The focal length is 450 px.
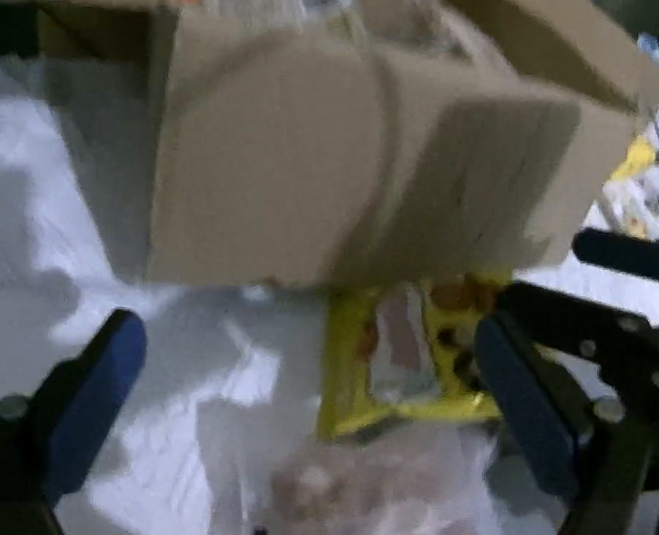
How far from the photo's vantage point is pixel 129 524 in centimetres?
13.0

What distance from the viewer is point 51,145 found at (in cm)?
20.6

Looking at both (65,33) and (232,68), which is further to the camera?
(65,33)

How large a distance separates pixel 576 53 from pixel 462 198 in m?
0.18

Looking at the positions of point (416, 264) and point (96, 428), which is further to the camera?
point (416, 264)

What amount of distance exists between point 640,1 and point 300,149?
1.02 m

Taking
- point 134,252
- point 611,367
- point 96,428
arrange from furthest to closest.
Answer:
point 134,252 → point 611,367 → point 96,428

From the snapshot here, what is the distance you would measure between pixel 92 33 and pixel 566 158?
329 mm

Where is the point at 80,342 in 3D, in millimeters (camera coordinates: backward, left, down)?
(-162, 101, 34)

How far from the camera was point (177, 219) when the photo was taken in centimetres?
14.4

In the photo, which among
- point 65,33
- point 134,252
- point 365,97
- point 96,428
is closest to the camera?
point 96,428

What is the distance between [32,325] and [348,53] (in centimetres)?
16.0

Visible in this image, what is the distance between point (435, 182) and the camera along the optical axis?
0.568ft

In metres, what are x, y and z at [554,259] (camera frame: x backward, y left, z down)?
(-0.270, -0.148, -0.001)

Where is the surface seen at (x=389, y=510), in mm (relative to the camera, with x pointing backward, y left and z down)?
(-136, -21, 83)

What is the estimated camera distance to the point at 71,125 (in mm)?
225

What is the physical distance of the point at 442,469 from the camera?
14.8 centimetres

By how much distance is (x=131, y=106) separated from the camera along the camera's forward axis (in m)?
0.26

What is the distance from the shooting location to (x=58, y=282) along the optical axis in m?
0.17

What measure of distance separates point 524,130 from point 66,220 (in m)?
0.21

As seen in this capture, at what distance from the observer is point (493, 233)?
215 millimetres

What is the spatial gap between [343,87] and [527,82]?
0.281 feet

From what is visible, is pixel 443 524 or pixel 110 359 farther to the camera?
pixel 443 524
